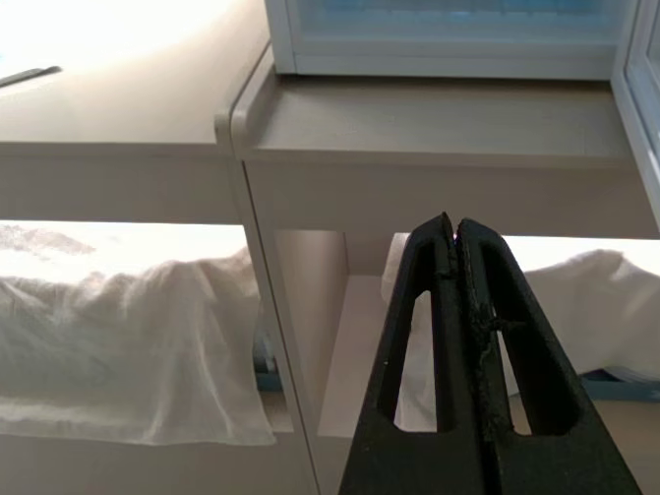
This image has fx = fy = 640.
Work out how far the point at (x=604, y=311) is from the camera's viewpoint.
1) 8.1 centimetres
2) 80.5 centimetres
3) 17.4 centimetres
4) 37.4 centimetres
2)
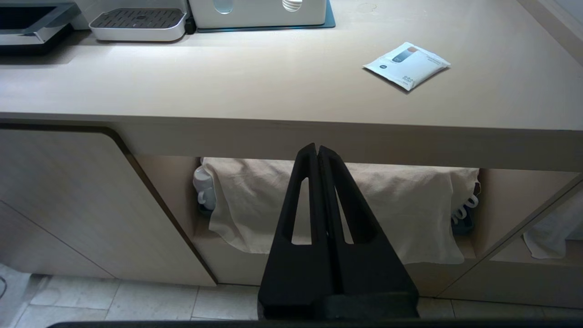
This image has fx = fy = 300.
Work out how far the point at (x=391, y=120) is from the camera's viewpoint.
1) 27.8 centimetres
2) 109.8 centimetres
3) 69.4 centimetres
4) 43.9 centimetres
4)
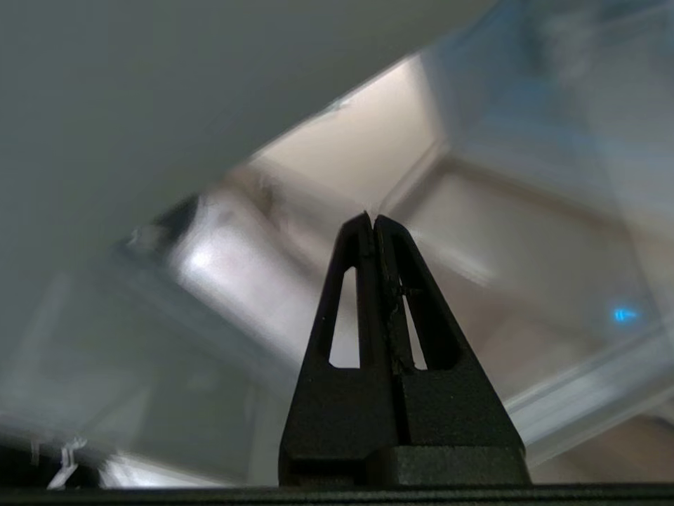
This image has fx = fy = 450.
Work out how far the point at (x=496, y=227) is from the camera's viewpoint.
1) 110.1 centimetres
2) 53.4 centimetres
2)
